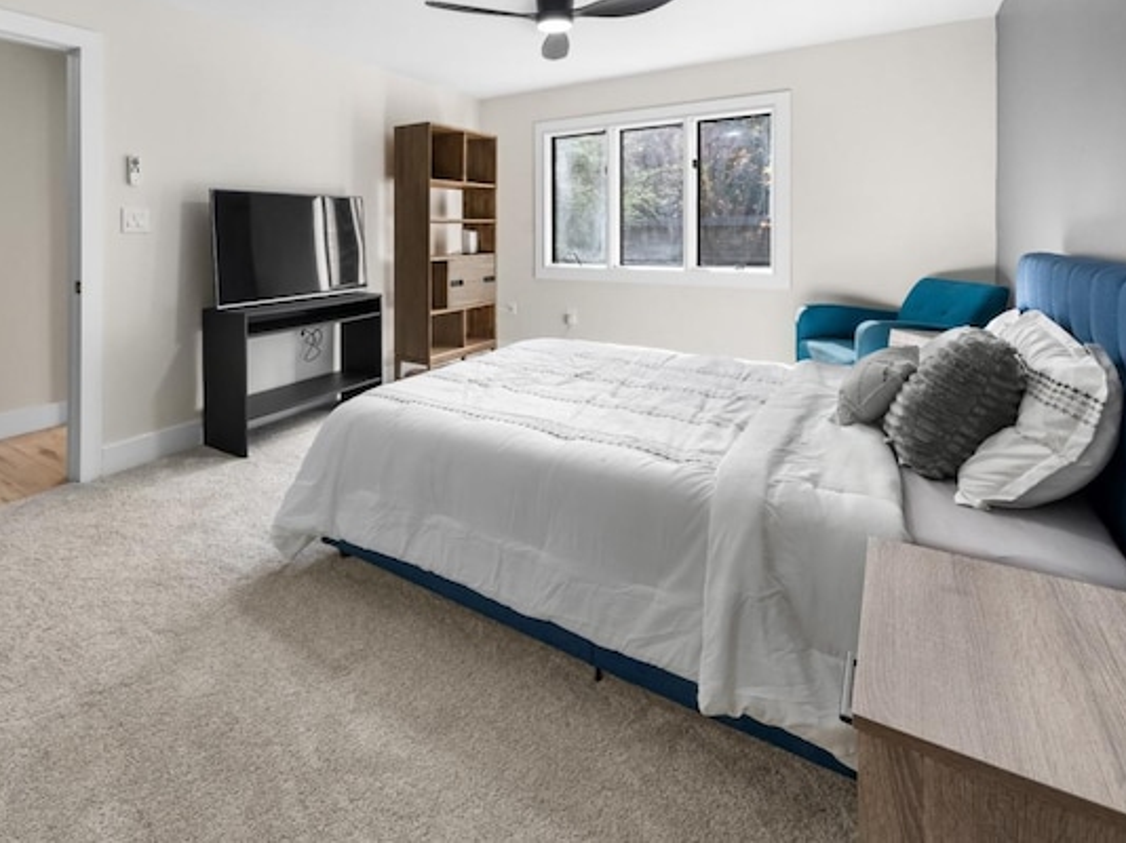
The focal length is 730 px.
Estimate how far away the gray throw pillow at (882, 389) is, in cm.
203.9
